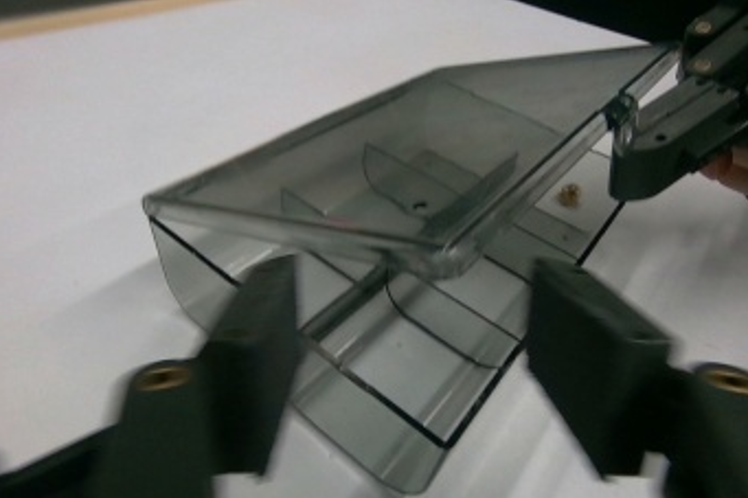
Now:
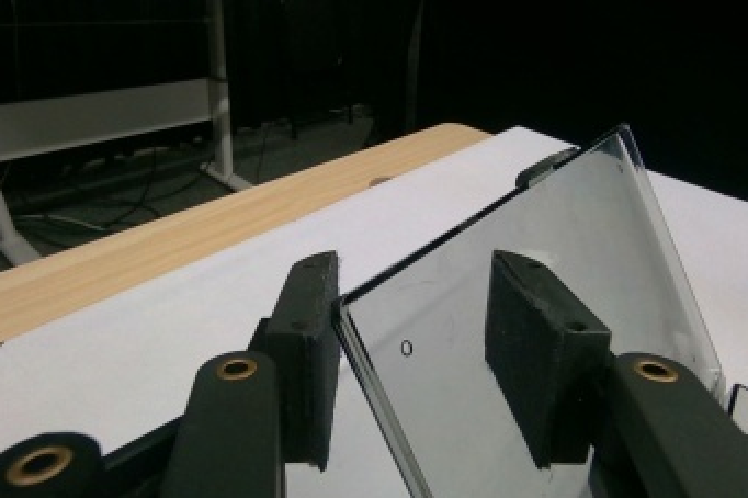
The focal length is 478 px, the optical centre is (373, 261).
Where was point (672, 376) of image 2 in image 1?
on the gripper
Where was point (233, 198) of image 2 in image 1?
[102, 8]
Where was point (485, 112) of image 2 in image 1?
out of view
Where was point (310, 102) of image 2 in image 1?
out of view
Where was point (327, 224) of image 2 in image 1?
[177, 18]
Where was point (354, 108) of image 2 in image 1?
out of view
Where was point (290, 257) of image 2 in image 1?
[132, 37]
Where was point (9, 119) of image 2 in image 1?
out of view
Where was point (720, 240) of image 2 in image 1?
[549, 47]
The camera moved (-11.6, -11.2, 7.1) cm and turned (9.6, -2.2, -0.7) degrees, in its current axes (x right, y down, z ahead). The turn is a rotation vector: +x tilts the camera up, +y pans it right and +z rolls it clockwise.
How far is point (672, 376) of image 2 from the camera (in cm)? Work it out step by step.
Match in image 1: it moves with the camera, so can't triangulate
Depth by eye ≈ 6.8 cm
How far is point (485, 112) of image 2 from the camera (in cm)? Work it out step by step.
Match in image 1: out of view, so can't triangulate
Depth by eye ≈ 124.7 cm
